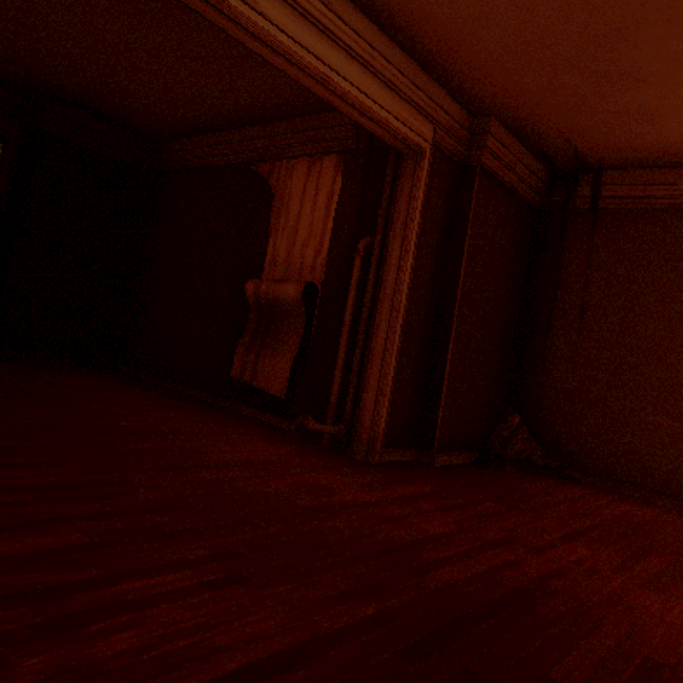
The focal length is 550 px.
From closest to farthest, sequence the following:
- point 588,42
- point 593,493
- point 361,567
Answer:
1. point 361,567
2. point 588,42
3. point 593,493

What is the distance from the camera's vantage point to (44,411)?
478cm

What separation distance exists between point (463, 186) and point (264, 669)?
5440 millimetres

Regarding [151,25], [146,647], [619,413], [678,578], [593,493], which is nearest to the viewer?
[146,647]

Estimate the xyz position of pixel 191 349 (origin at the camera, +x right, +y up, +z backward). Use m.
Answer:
(-2.14, -0.08, -7.74)

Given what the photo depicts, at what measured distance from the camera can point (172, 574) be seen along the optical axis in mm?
2376

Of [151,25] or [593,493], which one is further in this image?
[593,493]

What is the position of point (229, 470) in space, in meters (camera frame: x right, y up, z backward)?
(-0.84, -0.93, -4.17)

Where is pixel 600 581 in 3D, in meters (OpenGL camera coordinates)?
(1.47, -1.35, -3.53)

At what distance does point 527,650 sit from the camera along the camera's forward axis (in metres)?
2.45

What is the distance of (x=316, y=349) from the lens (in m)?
6.36

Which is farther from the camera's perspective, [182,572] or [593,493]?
[593,493]

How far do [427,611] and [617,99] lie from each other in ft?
16.3

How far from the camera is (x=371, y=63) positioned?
15.2 ft

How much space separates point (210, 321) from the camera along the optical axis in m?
7.56

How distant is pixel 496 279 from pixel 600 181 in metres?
1.90

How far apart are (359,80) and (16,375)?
5.09 metres

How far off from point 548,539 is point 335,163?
4.50m

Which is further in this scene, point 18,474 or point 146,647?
point 18,474

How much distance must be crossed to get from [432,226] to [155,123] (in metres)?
4.80

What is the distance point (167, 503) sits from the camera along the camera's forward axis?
10.5 feet

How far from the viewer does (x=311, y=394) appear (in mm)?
6319

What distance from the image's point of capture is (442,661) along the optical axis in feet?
7.26
